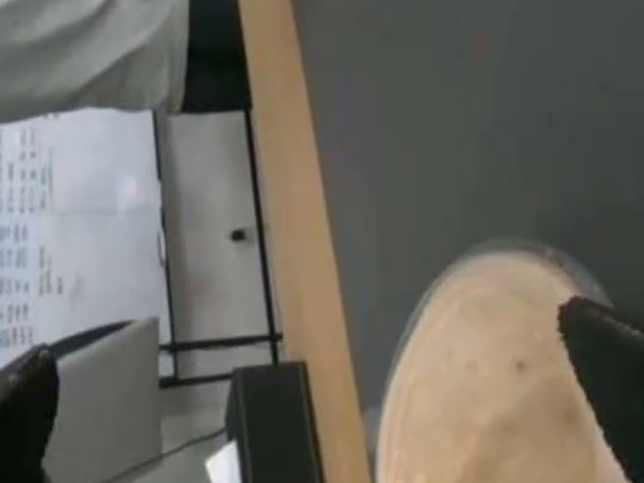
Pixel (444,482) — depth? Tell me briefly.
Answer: Pixel (444,482) is at a depth of 0.33 m.
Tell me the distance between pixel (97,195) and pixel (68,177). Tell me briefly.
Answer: From pixel (97,195) to pixel (68,177) it is 0.17 m.
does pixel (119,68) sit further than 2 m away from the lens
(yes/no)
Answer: no
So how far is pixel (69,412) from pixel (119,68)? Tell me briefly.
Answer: The distance of pixel (69,412) from pixel (119,68) is about 0.84 m.
